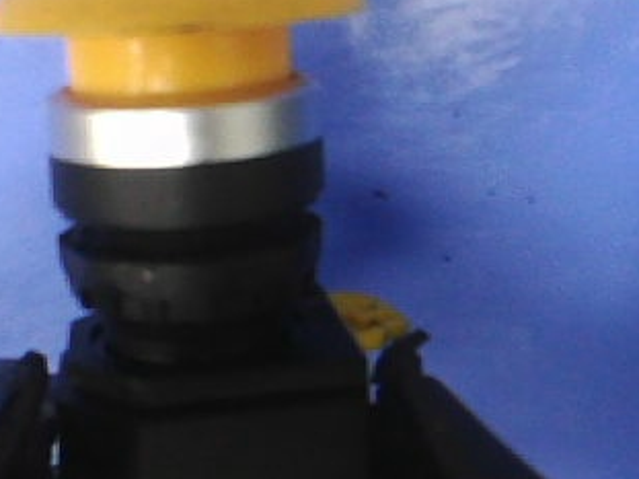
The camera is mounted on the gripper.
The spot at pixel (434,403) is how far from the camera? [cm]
11.1 centimeters from the camera.
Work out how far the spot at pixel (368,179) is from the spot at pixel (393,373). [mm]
About 33 millimeters, straight-line.
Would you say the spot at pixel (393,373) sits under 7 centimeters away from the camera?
No
